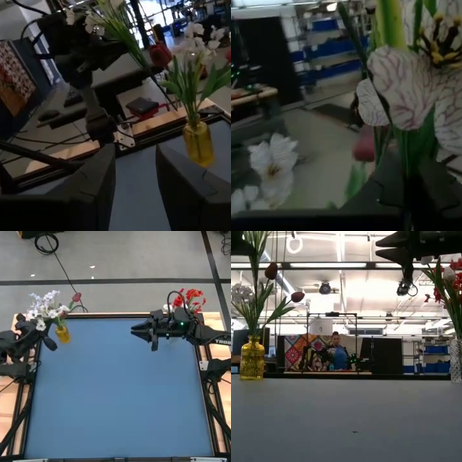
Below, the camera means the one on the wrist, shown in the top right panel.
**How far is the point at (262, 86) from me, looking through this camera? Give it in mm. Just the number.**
2841

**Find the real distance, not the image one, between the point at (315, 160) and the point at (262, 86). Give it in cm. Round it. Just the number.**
98

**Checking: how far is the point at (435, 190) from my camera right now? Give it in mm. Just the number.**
66

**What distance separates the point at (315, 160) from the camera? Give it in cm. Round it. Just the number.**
289

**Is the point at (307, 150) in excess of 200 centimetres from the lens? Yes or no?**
Yes.

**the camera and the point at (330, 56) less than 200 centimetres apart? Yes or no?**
No.

